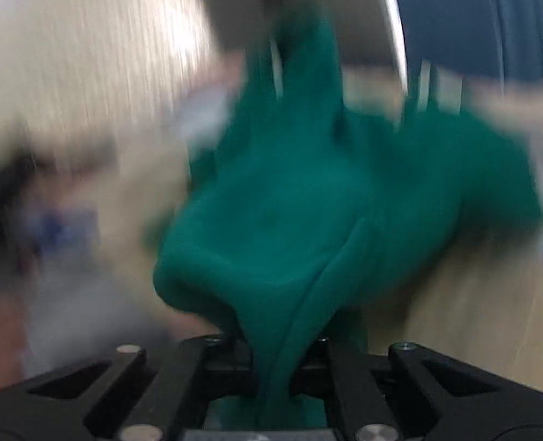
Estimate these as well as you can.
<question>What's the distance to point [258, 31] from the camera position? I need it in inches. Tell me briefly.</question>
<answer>The estimated depth of point [258, 31] from the camera is 60.5 inches.</answer>
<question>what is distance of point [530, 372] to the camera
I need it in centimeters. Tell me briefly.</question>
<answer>From where the picture was taken, point [530, 372] is about 21.2 centimeters away.</answer>
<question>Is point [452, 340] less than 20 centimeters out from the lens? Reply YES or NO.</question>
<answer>NO</answer>
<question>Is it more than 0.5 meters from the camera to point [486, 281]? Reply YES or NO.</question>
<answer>NO</answer>
